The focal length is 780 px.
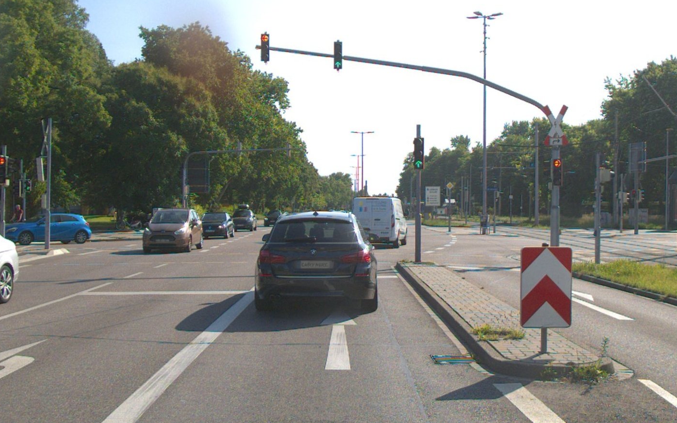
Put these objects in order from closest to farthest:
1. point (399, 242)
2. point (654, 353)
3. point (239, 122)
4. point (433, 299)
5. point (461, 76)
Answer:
point (654, 353), point (433, 299), point (461, 76), point (399, 242), point (239, 122)

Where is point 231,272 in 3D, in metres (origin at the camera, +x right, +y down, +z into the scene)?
(-2.62, 1.43, 19.09)

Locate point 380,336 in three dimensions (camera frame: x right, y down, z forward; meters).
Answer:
(0.51, 1.44, 9.44)

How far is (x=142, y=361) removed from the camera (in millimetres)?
7895

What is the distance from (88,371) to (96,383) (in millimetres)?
586

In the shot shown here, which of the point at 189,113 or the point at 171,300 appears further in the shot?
the point at 189,113

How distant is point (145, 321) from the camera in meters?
10.8

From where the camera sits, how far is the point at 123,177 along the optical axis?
182 ft

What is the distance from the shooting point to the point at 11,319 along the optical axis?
36.5 feet

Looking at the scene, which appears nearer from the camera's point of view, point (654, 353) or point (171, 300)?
point (654, 353)

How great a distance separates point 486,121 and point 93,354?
47.2 m

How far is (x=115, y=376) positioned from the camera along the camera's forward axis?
7.23 meters

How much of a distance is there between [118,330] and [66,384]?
10.4ft

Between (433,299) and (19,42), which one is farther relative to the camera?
(19,42)

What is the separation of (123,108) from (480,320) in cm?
4686

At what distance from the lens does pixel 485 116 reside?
5296cm

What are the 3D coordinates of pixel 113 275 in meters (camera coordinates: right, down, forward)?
(-5.44, 1.46, 18.88)

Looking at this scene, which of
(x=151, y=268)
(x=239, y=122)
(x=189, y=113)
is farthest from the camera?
(x=239, y=122)

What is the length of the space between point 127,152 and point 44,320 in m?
43.7

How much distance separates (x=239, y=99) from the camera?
66006 mm

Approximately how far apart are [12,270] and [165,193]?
152 feet

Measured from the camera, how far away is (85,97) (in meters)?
49.9

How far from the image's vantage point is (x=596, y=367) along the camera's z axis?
6.99 meters
